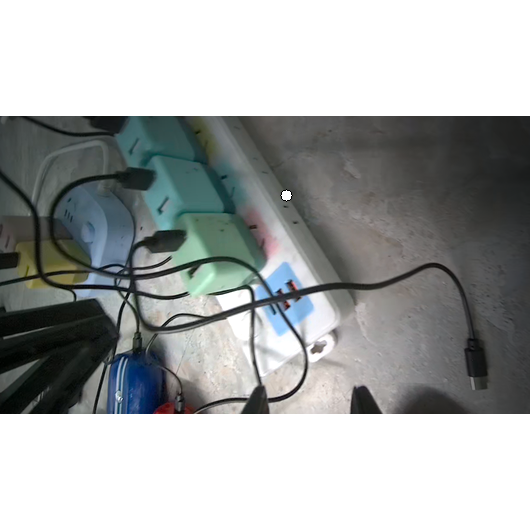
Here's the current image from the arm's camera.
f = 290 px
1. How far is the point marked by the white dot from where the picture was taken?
22 cm
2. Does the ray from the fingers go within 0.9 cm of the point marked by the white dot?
no
